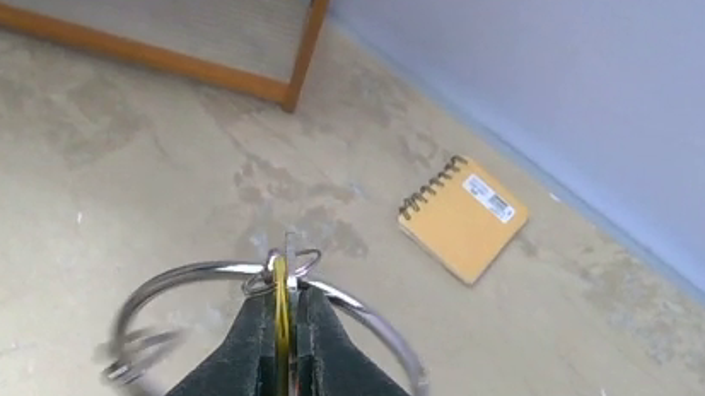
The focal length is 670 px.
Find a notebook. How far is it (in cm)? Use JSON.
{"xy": [461, 215], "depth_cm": 57.4}
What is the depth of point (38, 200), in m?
0.512
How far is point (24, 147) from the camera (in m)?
0.532
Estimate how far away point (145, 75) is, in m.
0.594
